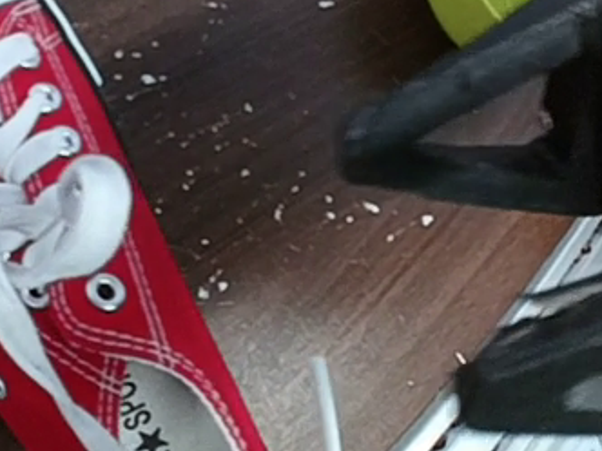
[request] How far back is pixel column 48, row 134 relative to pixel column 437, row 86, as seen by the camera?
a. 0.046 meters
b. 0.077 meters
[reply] a.
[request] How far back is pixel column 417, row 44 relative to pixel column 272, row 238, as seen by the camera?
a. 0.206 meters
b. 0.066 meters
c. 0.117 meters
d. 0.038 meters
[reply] b.
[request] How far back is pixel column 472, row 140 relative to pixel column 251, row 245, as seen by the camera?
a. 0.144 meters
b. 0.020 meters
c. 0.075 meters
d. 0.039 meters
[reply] c.
